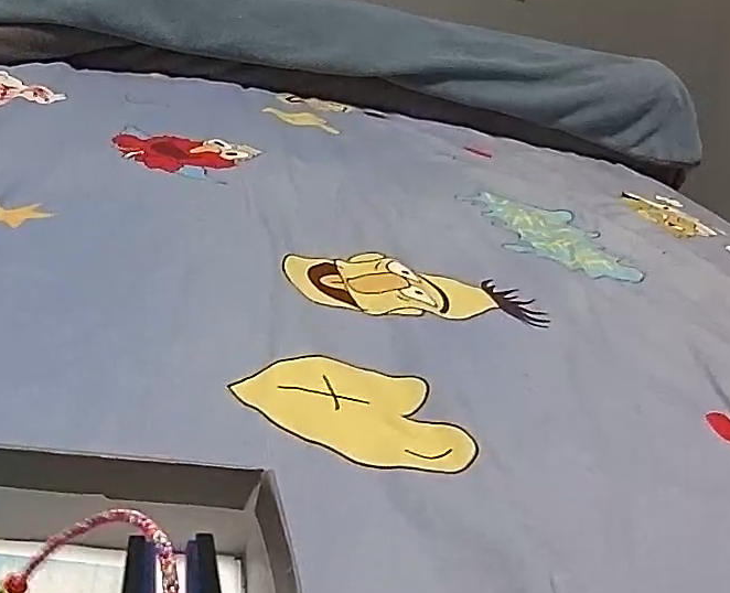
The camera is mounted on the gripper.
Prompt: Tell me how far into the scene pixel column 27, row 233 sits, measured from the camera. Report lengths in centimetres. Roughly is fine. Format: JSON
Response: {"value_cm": 38}

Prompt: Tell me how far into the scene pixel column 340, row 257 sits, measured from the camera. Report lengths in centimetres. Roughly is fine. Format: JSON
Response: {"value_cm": 43}

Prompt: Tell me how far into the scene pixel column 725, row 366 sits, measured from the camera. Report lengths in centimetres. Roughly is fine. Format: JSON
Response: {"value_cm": 42}

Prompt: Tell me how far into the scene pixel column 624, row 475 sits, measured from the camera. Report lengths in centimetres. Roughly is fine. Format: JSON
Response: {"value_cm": 28}

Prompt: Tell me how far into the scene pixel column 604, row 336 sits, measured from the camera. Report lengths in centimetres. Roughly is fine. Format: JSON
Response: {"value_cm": 41}

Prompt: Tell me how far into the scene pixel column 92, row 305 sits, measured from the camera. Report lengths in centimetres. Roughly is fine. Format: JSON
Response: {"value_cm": 31}

